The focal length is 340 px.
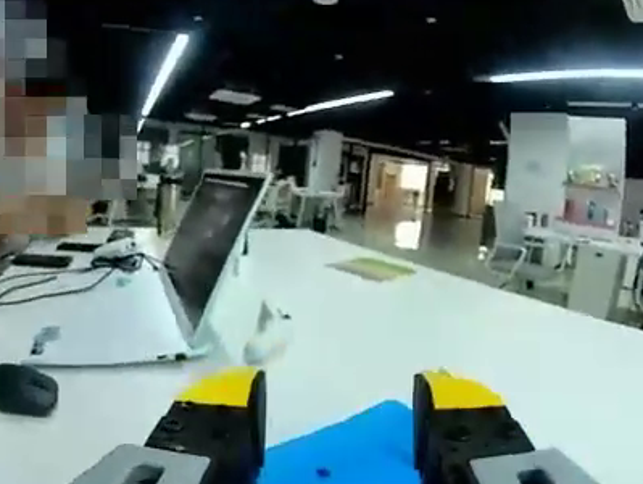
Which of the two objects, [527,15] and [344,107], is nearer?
[527,15]

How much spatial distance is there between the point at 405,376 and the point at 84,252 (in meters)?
0.842

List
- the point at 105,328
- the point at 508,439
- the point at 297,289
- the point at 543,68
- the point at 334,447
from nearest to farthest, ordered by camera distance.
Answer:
1. the point at 508,439
2. the point at 334,447
3. the point at 105,328
4. the point at 297,289
5. the point at 543,68

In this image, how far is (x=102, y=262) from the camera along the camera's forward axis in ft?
2.292

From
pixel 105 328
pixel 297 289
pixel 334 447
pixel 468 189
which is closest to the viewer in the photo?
pixel 334 447

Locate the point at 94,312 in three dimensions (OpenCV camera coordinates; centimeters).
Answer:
(-36.3, 11.9, 44.9)

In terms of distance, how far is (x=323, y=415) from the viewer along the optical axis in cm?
33.6

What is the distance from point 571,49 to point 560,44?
0.140 meters

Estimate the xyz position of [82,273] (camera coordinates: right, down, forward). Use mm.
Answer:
(-516, 79, 605)

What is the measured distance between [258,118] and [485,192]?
351.3cm

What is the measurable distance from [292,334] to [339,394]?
6.66 inches

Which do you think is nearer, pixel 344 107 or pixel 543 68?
pixel 543 68

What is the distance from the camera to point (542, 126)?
4021 millimetres

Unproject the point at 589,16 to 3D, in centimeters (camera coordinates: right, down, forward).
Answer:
(208.4, -171.3, 158.1)

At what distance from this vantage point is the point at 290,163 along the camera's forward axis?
4.768 metres

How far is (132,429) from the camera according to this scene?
0.256 metres

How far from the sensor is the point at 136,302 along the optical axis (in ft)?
1.705

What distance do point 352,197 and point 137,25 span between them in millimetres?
3631

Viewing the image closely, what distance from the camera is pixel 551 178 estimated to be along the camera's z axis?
3.974 meters

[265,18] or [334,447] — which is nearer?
[334,447]

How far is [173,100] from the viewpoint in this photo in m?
4.528

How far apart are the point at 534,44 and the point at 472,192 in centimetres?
246.8

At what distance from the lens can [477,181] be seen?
178.34 inches
